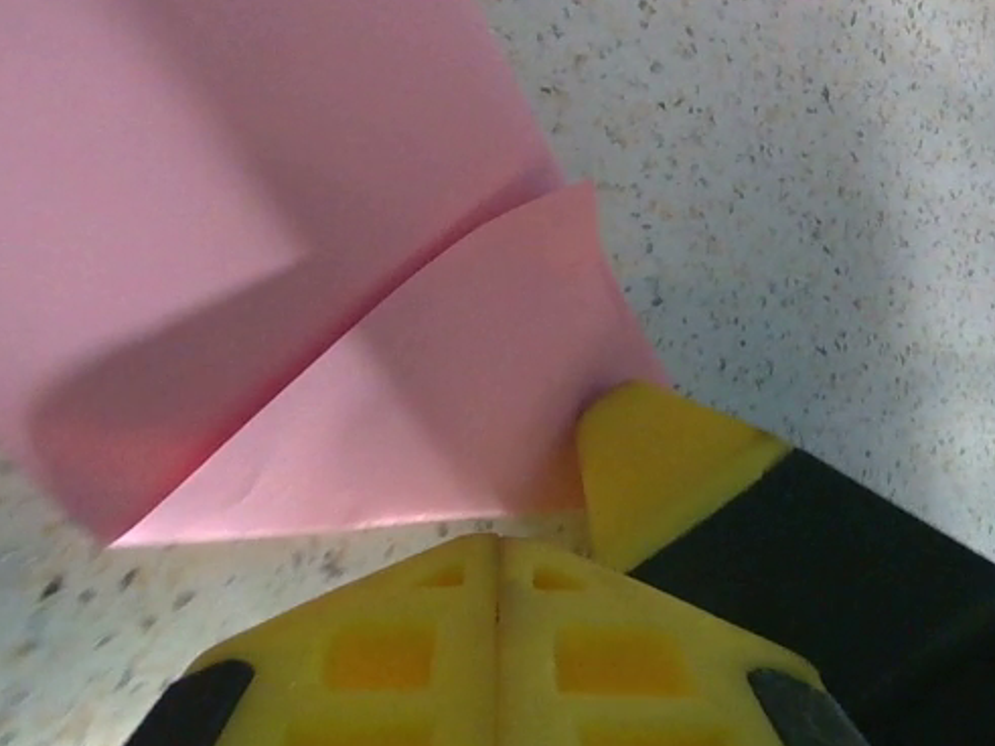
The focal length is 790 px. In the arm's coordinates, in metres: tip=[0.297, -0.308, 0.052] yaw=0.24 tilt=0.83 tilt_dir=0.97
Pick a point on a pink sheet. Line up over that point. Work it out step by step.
Pink sheet: at (177, 92)
Spot straight below the gripper: (338, 518)
Error right in the image ≈ -0.026 m
Error up in the image ≈ 0.063 m
Image right, in the arm's axes = (cos(yaw), sin(yaw)) = (cos(0.24), sin(0.24)) = (0.971, 0.238)
Image up, in the arm's axes = (-sin(yaw), cos(yaw)) = (-0.238, 0.971)
Move = error right * image right + error up * image up = -0.026 * (0.971, 0.238) + 0.063 * (-0.238, 0.971) = (-0.040, 0.055) m
New position = tip + move = (0.297, -0.308) + (-0.040, 0.055) = (0.257, -0.253) m
Distance to move = sqrt((-0.040)^2 + 0.055^2) = 0.068 m
Already lined up (within 0.02 m)? 0.068 >= 0.02, so no
